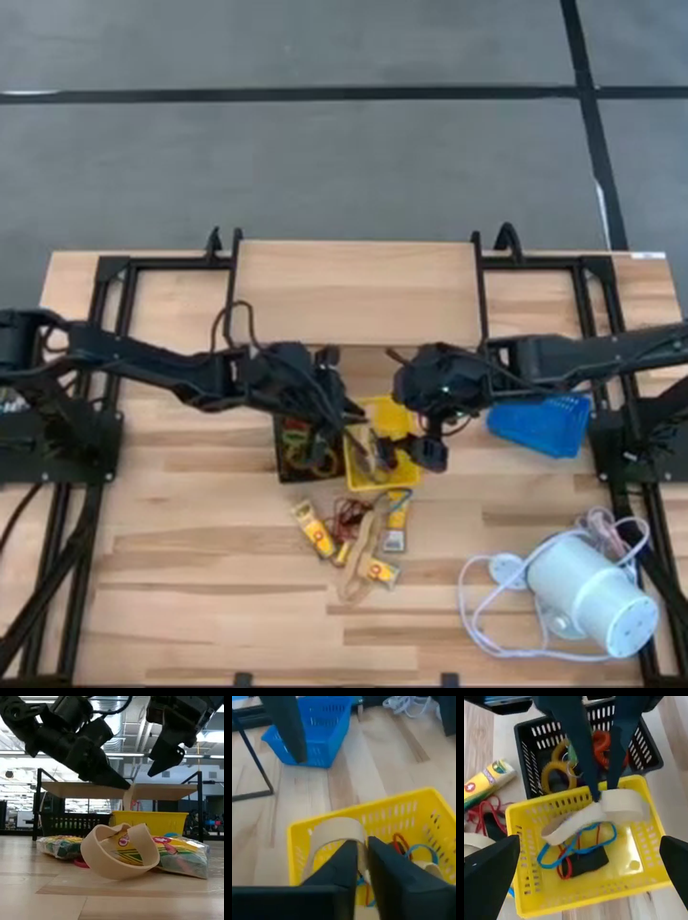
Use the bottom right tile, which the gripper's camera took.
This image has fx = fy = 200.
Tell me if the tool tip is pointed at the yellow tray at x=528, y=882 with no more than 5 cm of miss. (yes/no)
No.
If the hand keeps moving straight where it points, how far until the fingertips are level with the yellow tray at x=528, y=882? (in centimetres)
Approximately 7.5 cm.
